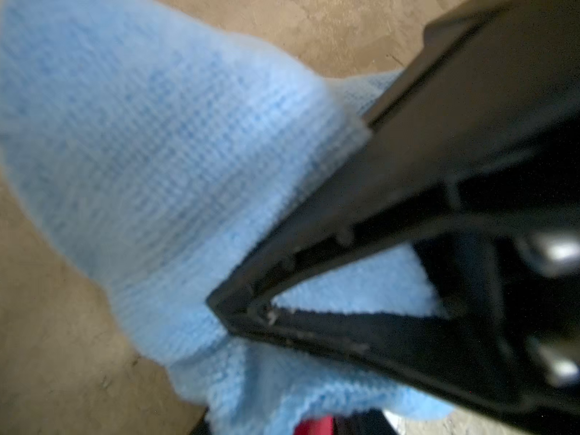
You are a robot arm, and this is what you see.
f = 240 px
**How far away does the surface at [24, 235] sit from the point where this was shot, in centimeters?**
9.6

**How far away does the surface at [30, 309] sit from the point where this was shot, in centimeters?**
9.1

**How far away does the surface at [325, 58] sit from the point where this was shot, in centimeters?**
14.8

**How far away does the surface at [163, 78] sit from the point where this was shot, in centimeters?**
4.8

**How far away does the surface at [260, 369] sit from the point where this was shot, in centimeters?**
6.2

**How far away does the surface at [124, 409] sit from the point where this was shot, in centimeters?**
8.8

